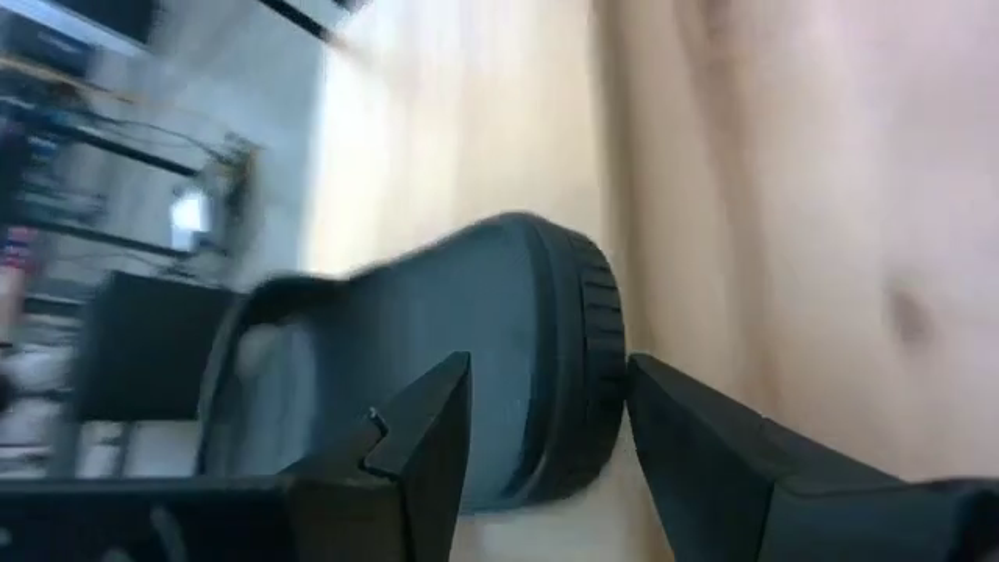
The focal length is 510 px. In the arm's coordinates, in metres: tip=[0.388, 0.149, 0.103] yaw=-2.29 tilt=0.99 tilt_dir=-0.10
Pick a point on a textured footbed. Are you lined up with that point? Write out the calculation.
Textured footbed: at (504, 294)
Where the gripper would land if lowered vertically: (560, 376)
Gap right in the image ~ -0.015 m
Gap up in the image ~ 0.023 m
Image right, in the arm's axes = (cos(yaw), sin(yaw)) = (cos(-2.29), sin(-2.29)) = (-0.659, -0.752)
Image up, in the arm's axes = (-sin(yaw), cos(yaw)) = (0.752, -0.659)
Move = gap right * image right + gap up * image up = -0.015 * (-0.659, -0.752) + 0.023 * (0.752, -0.659) = (0.027, -0.004) m
Target = tip + move = (0.388, 0.149) + (0.027, -0.004) = (0.415, 0.145) m
Distance to move = sqrt(0.027**2 + (-0.004)**2) = 0.027 m
Lined up (within 0.02 m)? 0.027 >= 0.02, so no
